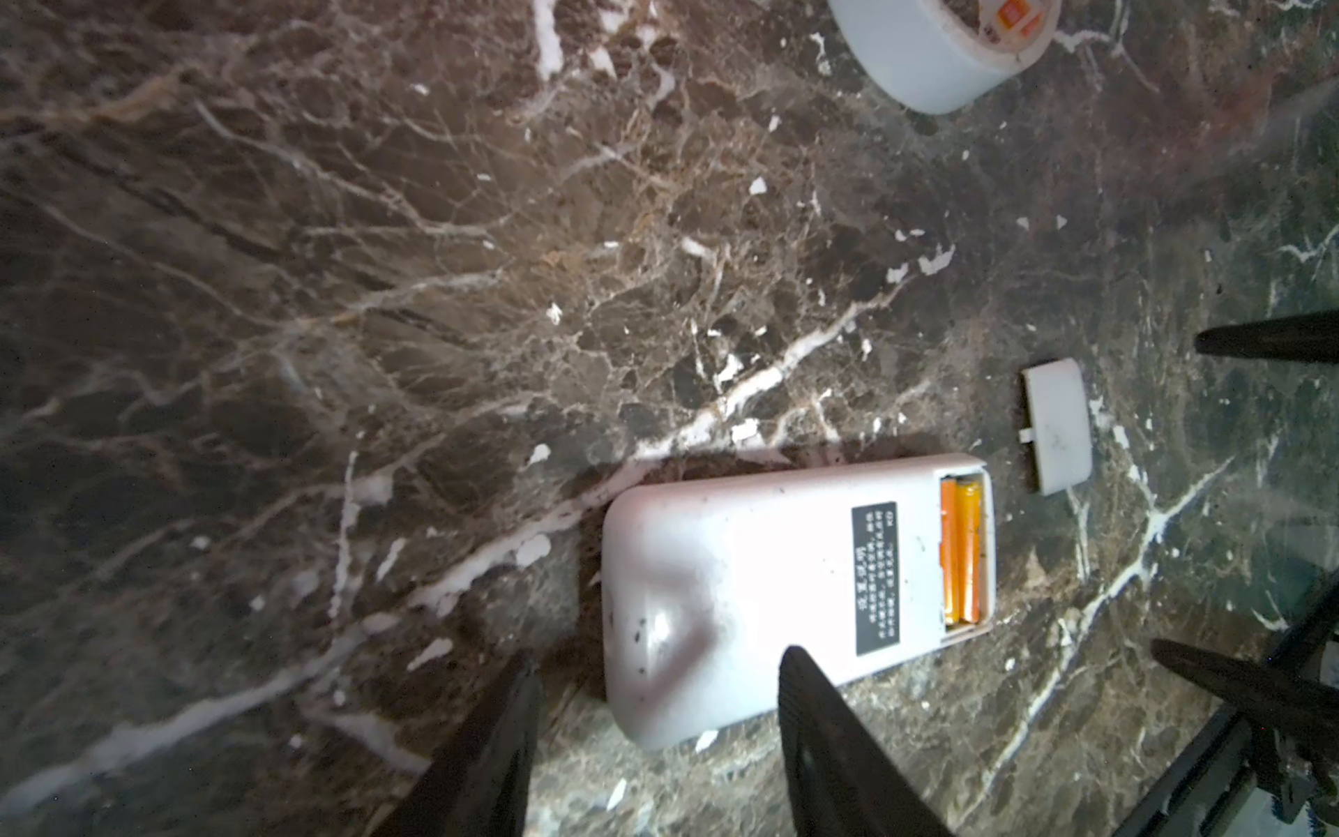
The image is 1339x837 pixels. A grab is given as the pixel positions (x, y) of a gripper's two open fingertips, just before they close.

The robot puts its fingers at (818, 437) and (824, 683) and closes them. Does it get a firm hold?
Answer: Yes

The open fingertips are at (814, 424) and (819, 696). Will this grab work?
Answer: Yes

